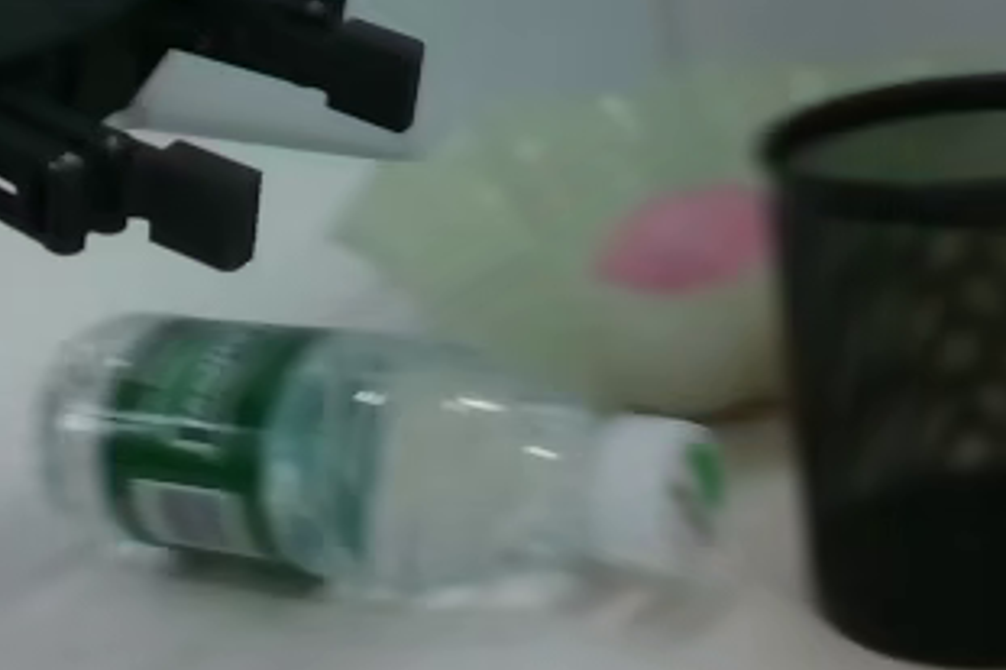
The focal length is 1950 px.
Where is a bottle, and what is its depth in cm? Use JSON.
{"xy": [393, 467], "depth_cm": 43.9}
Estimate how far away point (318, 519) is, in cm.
44.6
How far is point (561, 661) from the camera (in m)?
0.424
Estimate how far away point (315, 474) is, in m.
0.446
